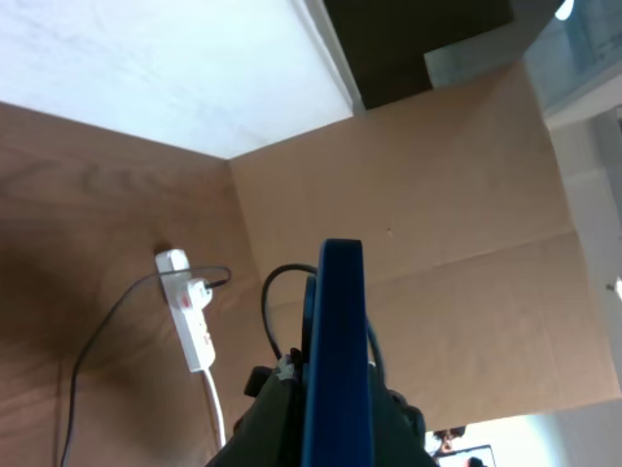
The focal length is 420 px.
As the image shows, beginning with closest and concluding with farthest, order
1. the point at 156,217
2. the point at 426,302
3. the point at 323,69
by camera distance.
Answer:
the point at 323,69 < the point at 156,217 < the point at 426,302

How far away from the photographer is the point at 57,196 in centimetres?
54.6

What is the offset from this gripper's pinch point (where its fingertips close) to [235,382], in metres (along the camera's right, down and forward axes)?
(-0.153, 0.261, 0.748)

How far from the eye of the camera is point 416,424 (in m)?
0.32

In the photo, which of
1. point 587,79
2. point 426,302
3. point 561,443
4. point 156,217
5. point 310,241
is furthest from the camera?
point 561,443

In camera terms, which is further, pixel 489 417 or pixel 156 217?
pixel 489 417

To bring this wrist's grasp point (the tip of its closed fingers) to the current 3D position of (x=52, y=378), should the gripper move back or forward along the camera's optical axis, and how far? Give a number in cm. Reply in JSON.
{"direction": "forward", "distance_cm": 37.1}

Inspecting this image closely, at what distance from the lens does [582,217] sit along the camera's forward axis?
3.03m

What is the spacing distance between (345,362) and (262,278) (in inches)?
41.83

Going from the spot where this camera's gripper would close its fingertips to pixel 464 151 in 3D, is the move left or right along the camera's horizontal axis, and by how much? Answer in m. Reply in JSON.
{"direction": "right", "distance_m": 0.351}

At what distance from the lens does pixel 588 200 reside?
301.5cm

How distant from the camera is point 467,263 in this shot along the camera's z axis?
97.5 centimetres

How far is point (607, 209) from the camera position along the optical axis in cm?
298.6

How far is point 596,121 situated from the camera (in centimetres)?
295.7

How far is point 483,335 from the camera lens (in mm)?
977

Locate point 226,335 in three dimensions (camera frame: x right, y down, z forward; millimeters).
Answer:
(-171, 206, 862)

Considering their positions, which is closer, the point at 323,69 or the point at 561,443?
the point at 323,69

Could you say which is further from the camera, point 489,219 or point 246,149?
point 246,149

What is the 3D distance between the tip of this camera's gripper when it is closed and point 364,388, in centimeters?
2.8

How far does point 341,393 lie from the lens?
2.69 inches

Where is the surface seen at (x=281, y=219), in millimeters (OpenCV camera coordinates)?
(-73, -35, 1089)

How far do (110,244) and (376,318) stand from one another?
65.2 cm

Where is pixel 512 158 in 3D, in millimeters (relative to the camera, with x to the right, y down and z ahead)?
(456, -169, 930)

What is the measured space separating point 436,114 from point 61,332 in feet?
2.76

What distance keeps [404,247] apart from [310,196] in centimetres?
26.6

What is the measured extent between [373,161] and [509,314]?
0.48m

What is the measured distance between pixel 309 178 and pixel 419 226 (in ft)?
0.97
